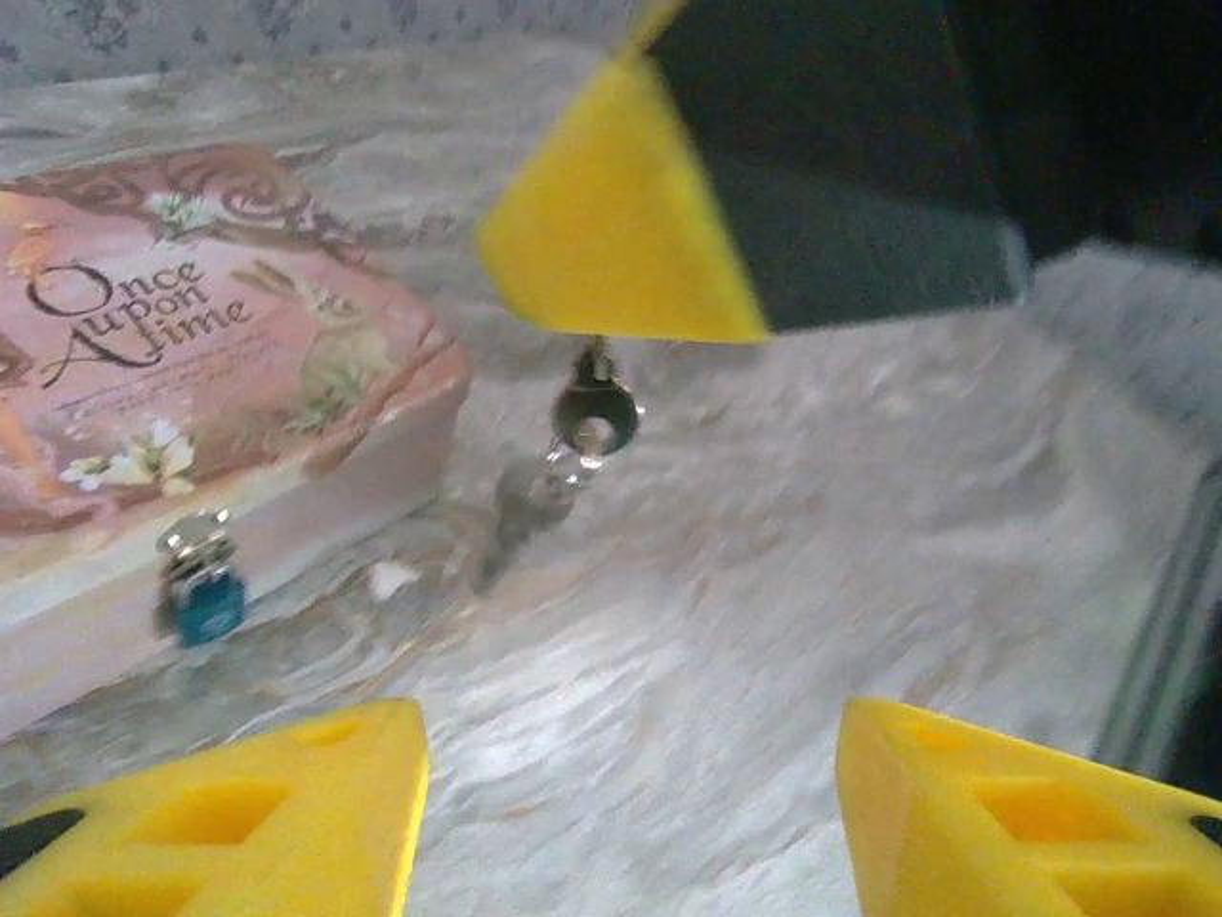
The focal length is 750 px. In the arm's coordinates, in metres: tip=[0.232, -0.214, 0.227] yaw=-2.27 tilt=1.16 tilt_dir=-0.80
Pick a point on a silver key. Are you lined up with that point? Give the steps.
Silver key: at (594, 405)
Where the gripper would land if lowered straight down: below the picture
Gap right in the picture ≈ -0.008 m
Gap up in the picture ≈ 0.052 m
Picture right, in the arm's axes = (cos(yaw), sin(yaw)) = (cos(-2.27), sin(-2.27)) = (-0.644, -0.765)
Picture up, in the arm's axes = (-sin(yaw), cos(yaw)) = (0.765, -0.644)
Move = gap right × picture right + gap up × picture up = -0.008 × (-0.644, -0.765) + 0.052 × (0.765, -0.644) = (0.045, -0.027) m
Goal = tip + move = (0.232, -0.214) + (0.045, -0.027) = (0.277, -0.241) m
Length of the move = √(0.045² + (-0.027)²) = 0.052 m
Lined up (within 0.02 m)? 0.052 ≥ 0.02, so no
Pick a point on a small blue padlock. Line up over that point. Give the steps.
Small blue padlock: at (201, 595)
Where the gripper would land if lowered straight down: below the picture
Gap right in the picture ≈ -0.115 m
Gap up in the picture ≈ 0.097 m
Picture right, in the arm's axes = (cos(yaw), sin(yaw)) = (cos(-2.27), sin(-2.27)) = (-0.644, -0.765)
Picture up, in the arm's axes = (-sin(yaw), cos(yaw)) = (0.765, -0.644)
Move = gap right × picture right + gap up × picture up = -0.115 × (-0.644, -0.765) + 0.097 × (0.765, -0.644) = (0.148, 0.026) m
Goal = tip + move = (0.232, -0.214) + (0.148, 0.026) = (0.380, -0.188) m
Length of the move = √(0.148² + 0.026²) = 0.150 m
Lined up before moving (within 0.02 m)? 0.150 ≥ 0.02, so no
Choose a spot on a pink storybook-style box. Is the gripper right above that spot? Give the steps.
Pink storybook-style box: at (182, 365)
Where the gripper would land if lowered straight down: below the picture
Gap right in the picture ≈ -0.137 m
Gap up in the picture ≈ 0.164 m
Picture right, in the arm's axes = (cos(yaw), sin(yaw)) = (cos(-2.27), sin(-2.27)) = (-0.644, -0.765)
Picture up, in the arm's axes = (-sin(yaw), cos(yaw)) = (0.765, -0.644)
Move = gap right × picture right + gap up × picture up = -0.137 × (-0.644, -0.765) + 0.164 × (0.765, -0.644) = (0.214, -0.001) m
Goal = tip + move = (0.232, -0.214) + (0.214, -0.001) = (0.446, -0.215) m
Length of the move = √(0.214² + (-0.001)²) = 0.214 m
Lined up (within 0.02 m)? 0.214 ≥ 0.02, so no
